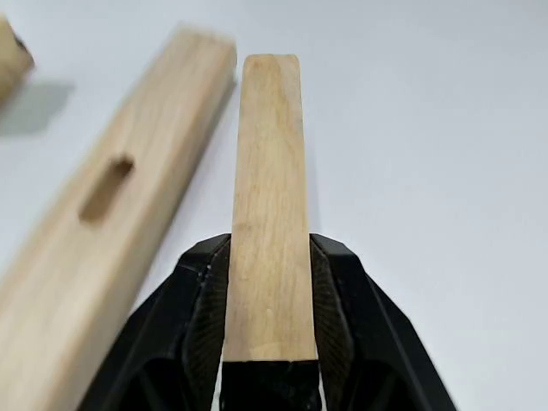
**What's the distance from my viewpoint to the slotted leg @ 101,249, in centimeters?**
I'd say 9.6 cm.

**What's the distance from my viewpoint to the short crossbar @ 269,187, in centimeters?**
I'd say 10.3 cm.

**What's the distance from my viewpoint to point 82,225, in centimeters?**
I'd say 10.0 cm.

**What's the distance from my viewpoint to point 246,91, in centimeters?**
I'd say 12.8 cm.

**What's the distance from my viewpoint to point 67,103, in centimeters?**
I'd say 15.8 cm.

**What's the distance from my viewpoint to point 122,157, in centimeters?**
I'd say 11.8 cm.

